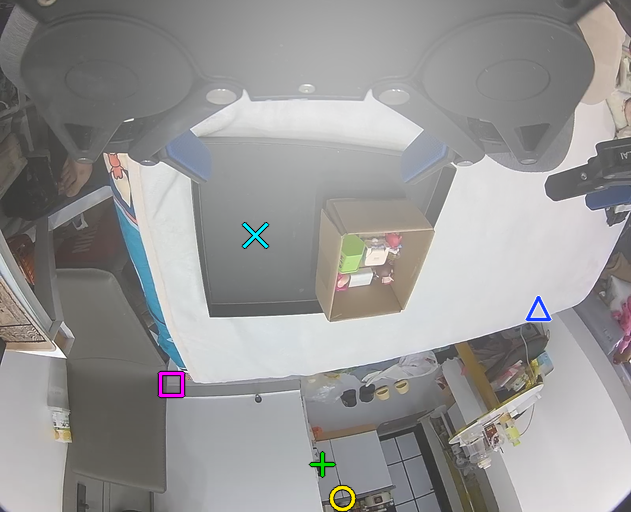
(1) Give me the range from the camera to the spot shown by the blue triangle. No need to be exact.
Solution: roughly 0.9 m
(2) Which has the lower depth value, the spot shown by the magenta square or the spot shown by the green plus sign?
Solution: the spot shown by the magenta square
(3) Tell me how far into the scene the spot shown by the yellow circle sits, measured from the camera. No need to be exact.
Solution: roughly 1.7 m
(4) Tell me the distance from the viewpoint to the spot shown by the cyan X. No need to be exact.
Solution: roughly 0.5 m
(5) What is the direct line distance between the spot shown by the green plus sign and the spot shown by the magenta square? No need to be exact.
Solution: roughly 1.5 m
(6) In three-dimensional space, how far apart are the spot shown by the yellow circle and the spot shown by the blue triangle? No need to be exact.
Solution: roughly 2.1 m
